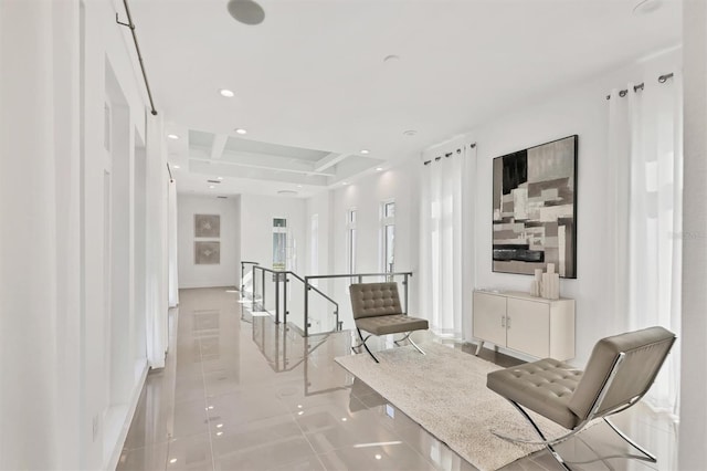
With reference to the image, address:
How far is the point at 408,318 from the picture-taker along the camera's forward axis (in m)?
4.48

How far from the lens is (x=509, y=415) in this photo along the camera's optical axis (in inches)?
110

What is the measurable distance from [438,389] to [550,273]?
174 centimetres

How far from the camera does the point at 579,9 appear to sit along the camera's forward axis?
2.39m

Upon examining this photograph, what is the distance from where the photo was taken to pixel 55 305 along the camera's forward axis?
1043mm

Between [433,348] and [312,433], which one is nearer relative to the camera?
[312,433]

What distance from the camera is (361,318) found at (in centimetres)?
451

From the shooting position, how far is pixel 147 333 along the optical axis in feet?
12.0

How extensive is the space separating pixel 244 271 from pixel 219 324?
14.1ft

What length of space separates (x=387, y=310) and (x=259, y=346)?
1.84m

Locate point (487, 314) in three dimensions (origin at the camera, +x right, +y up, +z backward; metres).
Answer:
(1.64, -0.97, -4.15)

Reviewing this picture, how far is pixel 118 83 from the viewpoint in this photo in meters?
2.33

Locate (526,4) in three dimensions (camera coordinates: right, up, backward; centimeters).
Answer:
(120, 160, -235)

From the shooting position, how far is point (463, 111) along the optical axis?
417 cm

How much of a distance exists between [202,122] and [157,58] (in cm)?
151

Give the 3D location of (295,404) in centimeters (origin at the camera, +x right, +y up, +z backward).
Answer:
(-51, -148, -298)

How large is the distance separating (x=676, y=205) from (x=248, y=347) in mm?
4824

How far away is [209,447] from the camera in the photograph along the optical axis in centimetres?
235

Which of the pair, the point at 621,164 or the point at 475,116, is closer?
the point at 621,164

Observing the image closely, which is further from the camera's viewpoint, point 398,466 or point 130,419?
point 130,419

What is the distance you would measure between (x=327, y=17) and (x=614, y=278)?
3.36 meters

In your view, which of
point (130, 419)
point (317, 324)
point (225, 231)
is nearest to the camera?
point (130, 419)

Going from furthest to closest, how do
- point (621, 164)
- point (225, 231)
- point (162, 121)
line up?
point (225, 231)
point (162, 121)
point (621, 164)
